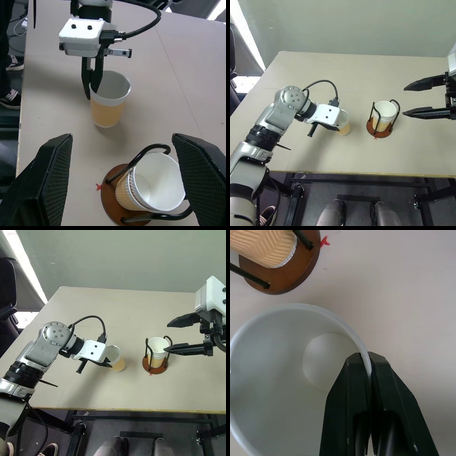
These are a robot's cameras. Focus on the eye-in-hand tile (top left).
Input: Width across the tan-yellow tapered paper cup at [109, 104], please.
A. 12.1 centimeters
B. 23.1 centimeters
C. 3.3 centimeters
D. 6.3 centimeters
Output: D
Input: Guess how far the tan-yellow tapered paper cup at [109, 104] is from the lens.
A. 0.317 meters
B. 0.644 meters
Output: A
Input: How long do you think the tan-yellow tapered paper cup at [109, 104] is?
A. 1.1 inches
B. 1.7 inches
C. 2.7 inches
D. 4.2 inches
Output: D
